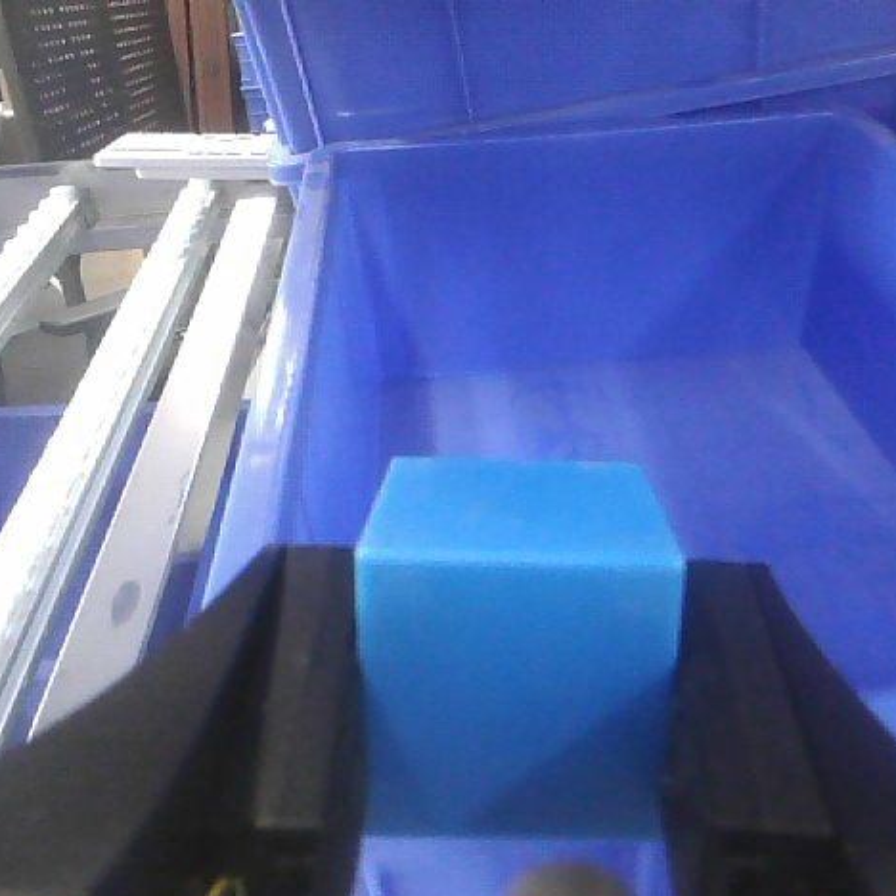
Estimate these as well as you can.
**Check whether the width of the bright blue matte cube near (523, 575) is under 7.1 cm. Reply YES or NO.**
YES.

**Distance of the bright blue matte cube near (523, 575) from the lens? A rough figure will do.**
0.10 m.

